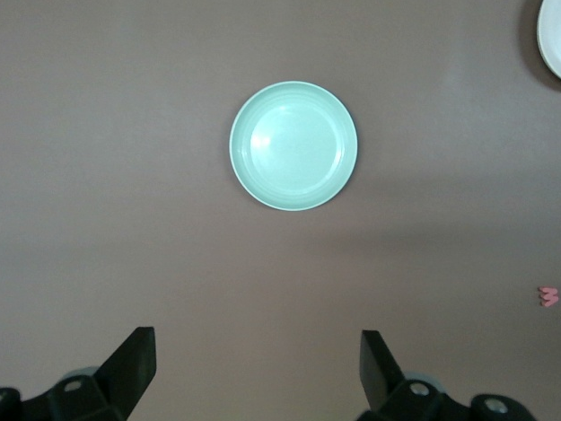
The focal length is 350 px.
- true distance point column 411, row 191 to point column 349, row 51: 24.6 cm.
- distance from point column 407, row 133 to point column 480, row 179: 14.6 cm.
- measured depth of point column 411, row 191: 57.8 cm.
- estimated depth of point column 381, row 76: 55.2 cm.
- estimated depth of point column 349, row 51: 54.8 cm.
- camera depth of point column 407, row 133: 56.4 cm.
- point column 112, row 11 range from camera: 54.8 cm.
